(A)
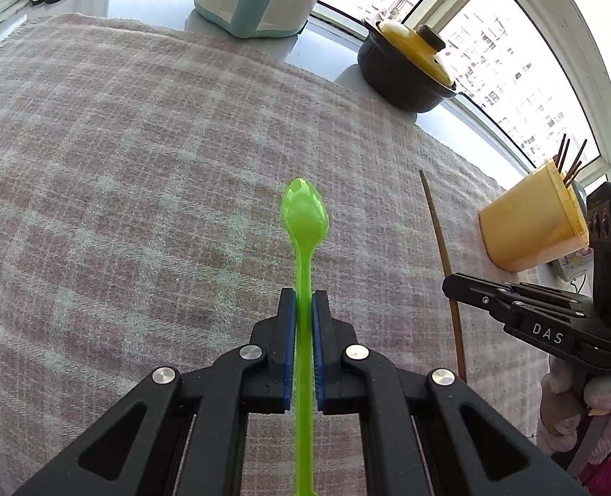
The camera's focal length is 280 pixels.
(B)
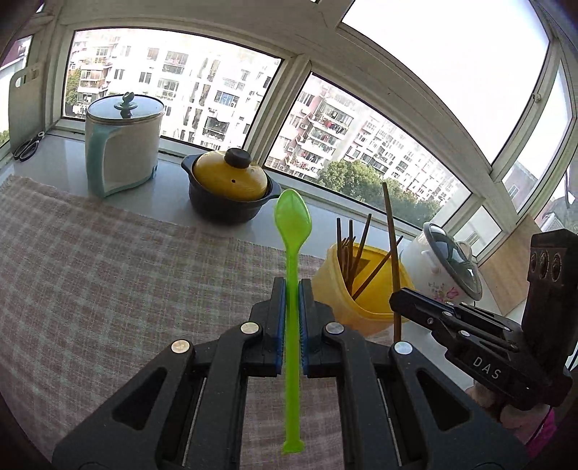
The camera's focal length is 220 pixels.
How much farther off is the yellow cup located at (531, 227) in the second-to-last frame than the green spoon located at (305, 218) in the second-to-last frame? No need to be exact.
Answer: The gap is 0.13 meters.
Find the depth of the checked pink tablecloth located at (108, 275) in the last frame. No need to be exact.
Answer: About 0.23 meters from the camera.
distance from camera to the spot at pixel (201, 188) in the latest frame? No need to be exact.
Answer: 0.34 meters from the camera.
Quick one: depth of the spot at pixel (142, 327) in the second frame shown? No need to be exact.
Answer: That's 0.21 meters.
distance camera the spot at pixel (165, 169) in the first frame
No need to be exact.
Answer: Maybe 0.17 meters.
